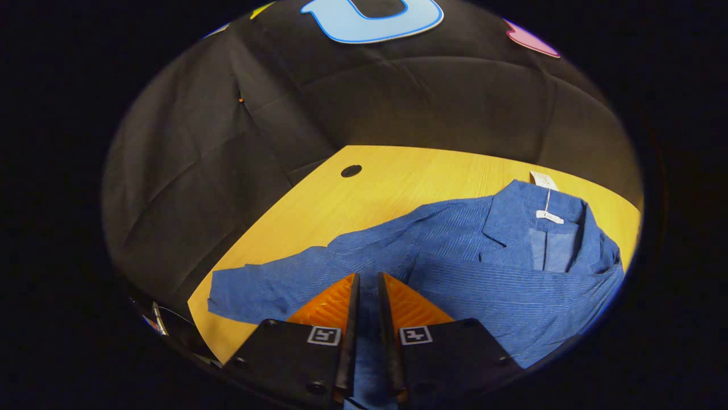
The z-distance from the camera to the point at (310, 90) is 15.5 in.
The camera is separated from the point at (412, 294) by 4.1 in.
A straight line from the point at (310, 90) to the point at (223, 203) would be 22.5 in long.
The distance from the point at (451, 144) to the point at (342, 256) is 14.7 in.
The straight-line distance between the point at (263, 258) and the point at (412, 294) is 11.4 in.
